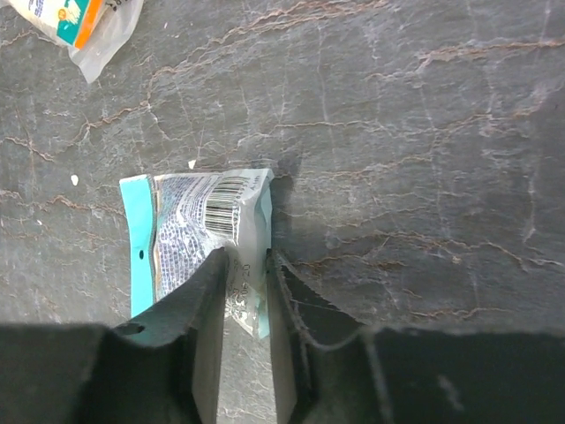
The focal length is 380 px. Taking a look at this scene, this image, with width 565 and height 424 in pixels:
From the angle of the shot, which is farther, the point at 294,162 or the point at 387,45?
the point at 294,162

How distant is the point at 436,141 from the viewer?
0.401ft

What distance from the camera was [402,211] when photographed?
0.13 m

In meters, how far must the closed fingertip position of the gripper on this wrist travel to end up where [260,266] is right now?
0.01

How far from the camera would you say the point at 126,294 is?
0.677ft

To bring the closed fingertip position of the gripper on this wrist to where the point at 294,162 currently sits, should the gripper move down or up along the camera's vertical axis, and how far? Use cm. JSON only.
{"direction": "up", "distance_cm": 3.6}

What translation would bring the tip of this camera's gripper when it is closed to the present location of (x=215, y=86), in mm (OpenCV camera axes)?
(-14, -71, 14)

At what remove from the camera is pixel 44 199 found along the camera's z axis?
242mm

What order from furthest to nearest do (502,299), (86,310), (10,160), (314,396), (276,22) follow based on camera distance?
(10,160)
(86,310)
(276,22)
(502,299)
(314,396)

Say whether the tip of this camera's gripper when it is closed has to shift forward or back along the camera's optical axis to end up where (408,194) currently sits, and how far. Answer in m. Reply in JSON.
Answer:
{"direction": "back", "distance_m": 0.021}

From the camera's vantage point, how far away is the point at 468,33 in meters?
0.12

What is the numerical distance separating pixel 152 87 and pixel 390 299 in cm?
14.4

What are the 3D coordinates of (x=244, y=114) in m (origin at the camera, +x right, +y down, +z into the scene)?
(-0.016, -0.040, 0.157)

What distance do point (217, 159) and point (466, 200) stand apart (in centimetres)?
9.7

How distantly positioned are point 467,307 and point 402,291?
0.064 feet

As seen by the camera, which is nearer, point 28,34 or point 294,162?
point 294,162

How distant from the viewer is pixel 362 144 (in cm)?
13.3

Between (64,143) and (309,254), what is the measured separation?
17.4cm

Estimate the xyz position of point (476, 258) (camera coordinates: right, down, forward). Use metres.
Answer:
(0.058, 0.014, 0.120)

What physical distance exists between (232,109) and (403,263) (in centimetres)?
9.0

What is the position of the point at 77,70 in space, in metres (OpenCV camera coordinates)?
(-0.119, -0.083, 0.211)

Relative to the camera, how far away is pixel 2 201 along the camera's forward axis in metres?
0.27

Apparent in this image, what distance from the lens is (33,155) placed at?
0.803 feet

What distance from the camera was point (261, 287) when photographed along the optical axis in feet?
0.45

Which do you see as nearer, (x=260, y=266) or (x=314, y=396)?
(x=314, y=396)

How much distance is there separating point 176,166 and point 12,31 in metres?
0.18

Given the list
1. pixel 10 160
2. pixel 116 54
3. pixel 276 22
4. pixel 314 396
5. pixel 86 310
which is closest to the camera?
pixel 314 396
